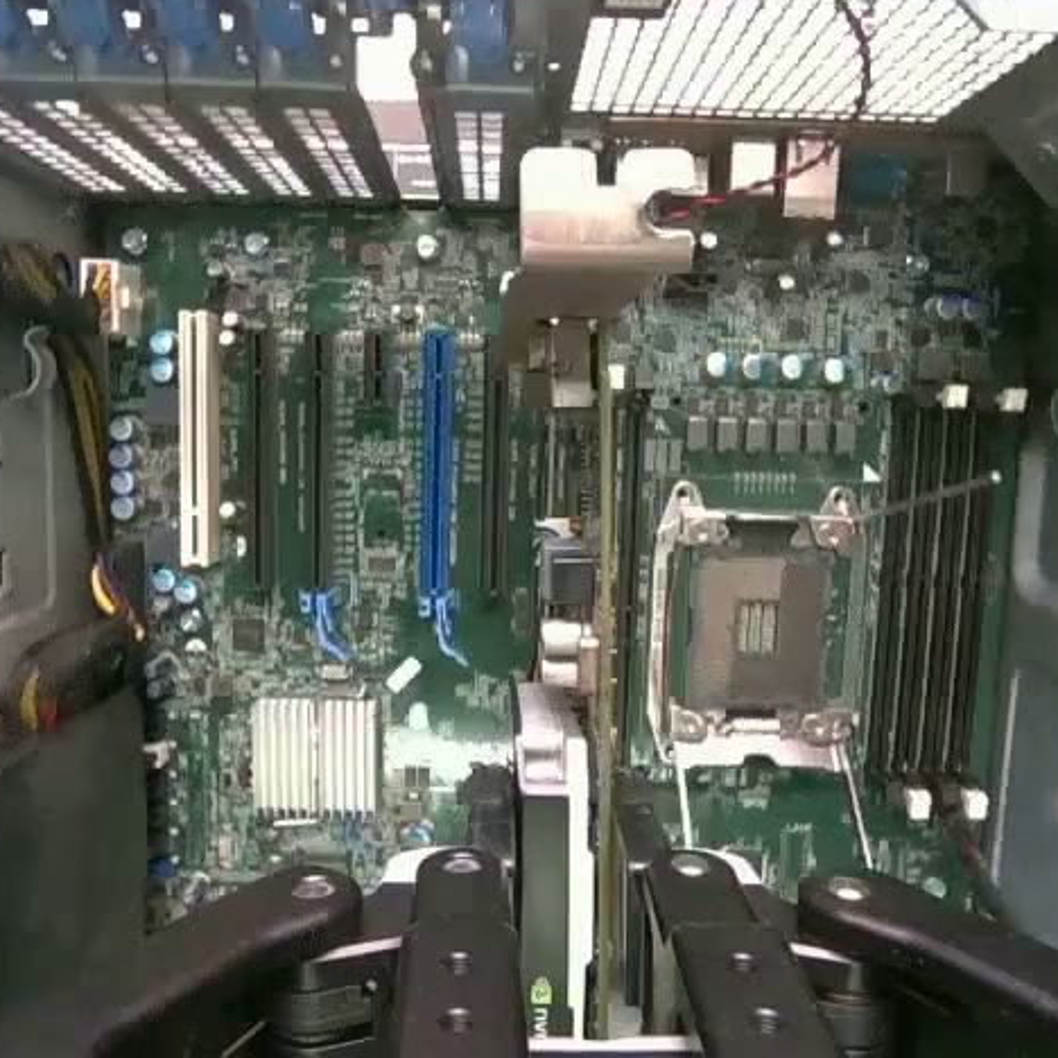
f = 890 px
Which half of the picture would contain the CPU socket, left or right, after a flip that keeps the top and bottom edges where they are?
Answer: Left
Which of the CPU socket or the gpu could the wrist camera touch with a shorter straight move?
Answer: The gpu
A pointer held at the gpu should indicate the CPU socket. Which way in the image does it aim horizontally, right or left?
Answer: Right
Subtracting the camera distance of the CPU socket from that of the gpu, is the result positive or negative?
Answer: Negative
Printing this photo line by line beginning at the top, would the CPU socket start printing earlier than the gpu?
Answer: Yes
